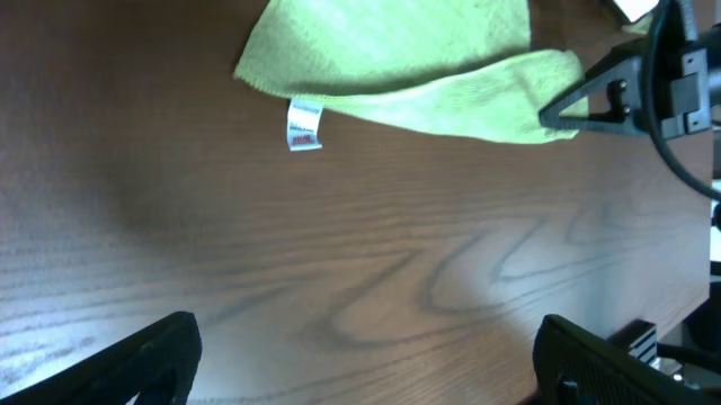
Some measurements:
> How wide must the gripper open to fit around the small white tag at (306, 110)? No need to be exact. Answer in a sentence.
For the small white tag at (306, 110), the width is 21mm.
> Camera-wise, the green cloth at (407, 63) or the small white tag at (306, 110), which is closer? Answer in a sentence.
Between the small white tag at (306, 110) and the green cloth at (407, 63), the nearer to the camera turns out to be the small white tag.
> Give an estimate of the overall length of the small white tag at (306, 110). No need to be exact. Answer in a sentence.
In the real world, the longest dimension of the small white tag at (306, 110) is about 32mm.
